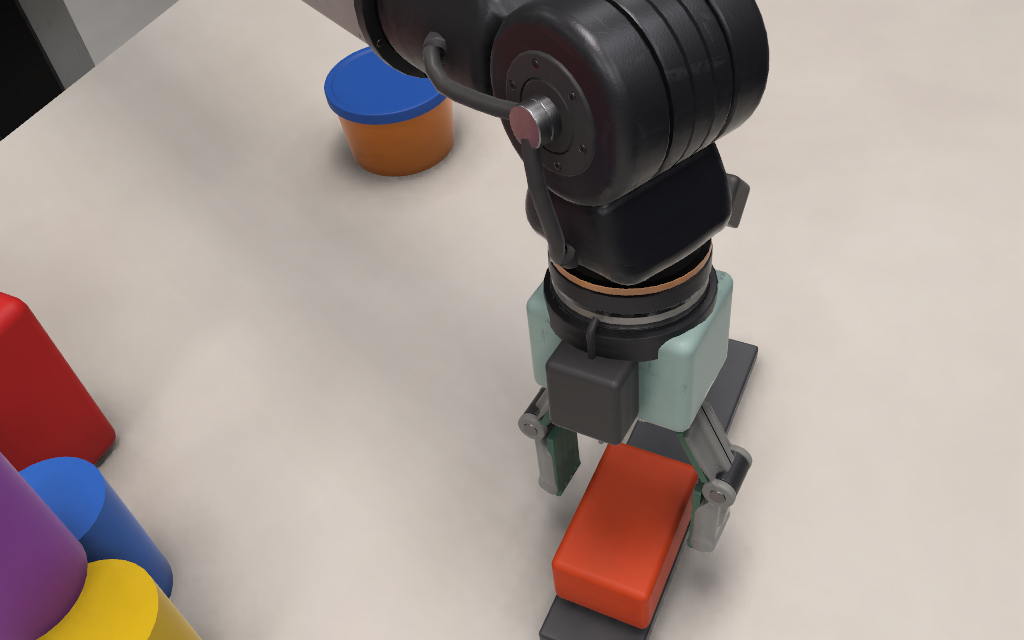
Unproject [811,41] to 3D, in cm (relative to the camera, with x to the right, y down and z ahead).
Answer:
(25.8, -24.0, 81.1)

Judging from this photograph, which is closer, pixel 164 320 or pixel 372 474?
pixel 372 474

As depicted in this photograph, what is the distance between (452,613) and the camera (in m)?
0.491

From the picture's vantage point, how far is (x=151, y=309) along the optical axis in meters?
0.668

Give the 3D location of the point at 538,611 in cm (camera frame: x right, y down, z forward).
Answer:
(1.4, 15.1, 48.7)

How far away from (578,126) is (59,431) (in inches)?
15.58

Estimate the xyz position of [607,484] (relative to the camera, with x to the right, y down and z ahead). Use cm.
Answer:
(4.8, 8.3, 47.7)

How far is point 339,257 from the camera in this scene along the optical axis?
2.249 ft

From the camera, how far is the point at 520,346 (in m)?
0.610

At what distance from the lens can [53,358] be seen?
20.61 inches

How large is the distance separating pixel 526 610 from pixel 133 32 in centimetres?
263.0

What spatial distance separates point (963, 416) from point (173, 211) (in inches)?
22.84

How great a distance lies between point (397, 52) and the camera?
0.372 metres

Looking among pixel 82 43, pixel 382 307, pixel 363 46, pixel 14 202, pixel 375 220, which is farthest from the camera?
pixel 82 43

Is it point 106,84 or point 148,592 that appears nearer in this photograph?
point 148,592

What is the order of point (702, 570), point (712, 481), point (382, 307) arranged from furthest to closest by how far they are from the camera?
1. point (382, 307)
2. point (702, 570)
3. point (712, 481)

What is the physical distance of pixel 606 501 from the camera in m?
0.471

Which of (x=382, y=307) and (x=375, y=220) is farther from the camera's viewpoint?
(x=375, y=220)

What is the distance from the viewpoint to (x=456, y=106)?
2.621 feet

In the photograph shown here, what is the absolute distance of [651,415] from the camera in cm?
38.3

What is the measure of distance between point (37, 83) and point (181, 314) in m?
0.855

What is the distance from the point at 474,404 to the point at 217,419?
6.44 inches

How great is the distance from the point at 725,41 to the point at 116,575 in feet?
1.123
